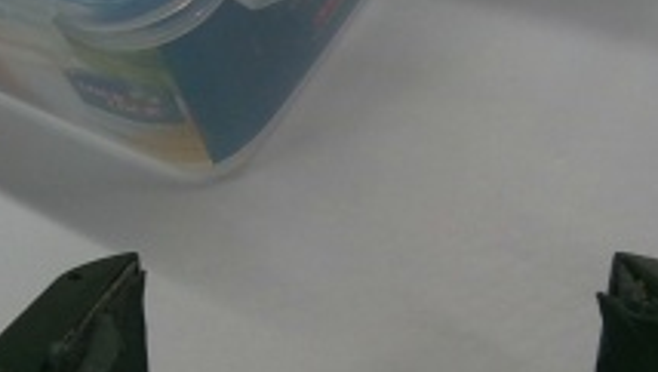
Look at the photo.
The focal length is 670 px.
(1) I'm trying to figure out if the spot at pixel column 468, row 342 or the spot at pixel column 398, row 87 is closer to the camera. Which?
Solution: the spot at pixel column 468, row 342
